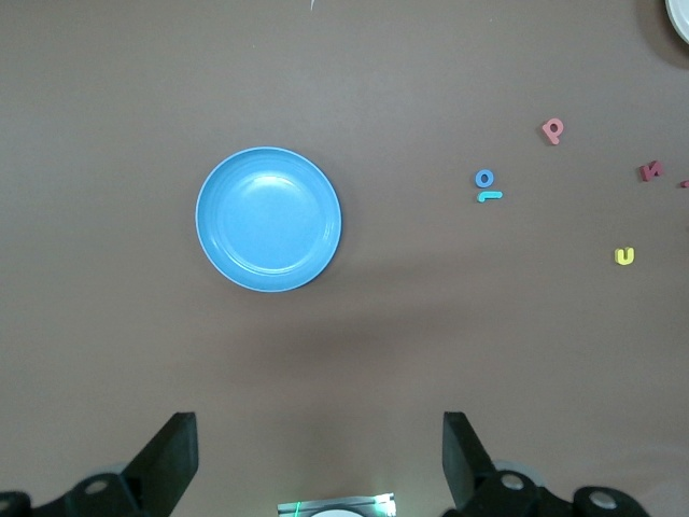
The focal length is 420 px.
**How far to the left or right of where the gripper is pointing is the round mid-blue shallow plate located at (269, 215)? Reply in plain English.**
It's 9.9cm left.

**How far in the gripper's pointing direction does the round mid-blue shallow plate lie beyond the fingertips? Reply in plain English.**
42.7cm ahead.

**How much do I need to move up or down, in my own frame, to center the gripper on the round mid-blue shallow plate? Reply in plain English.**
About 9.1cm up.

